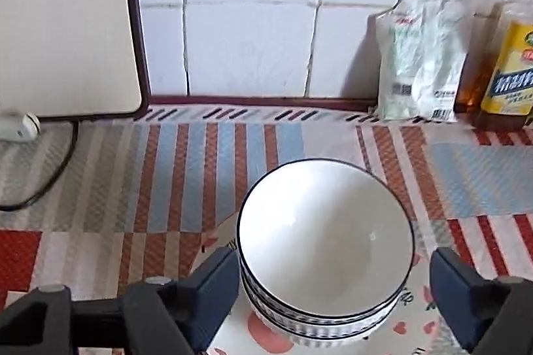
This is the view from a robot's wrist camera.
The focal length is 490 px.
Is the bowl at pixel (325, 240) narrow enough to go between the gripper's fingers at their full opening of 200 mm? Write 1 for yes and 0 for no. 1
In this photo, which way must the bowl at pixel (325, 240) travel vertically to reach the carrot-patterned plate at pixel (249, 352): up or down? down
